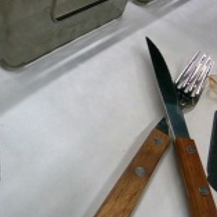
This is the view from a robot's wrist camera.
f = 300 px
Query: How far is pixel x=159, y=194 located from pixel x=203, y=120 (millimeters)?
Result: Straight line: 81mm.
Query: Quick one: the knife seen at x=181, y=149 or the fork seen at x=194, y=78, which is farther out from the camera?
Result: The farther one is the fork.
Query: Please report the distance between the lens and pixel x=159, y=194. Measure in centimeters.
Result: About 18.3cm.
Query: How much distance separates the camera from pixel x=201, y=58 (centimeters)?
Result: 29.1cm from the camera.
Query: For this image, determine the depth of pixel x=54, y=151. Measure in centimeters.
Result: 18.1cm.
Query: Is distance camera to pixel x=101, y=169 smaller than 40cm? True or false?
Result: True.
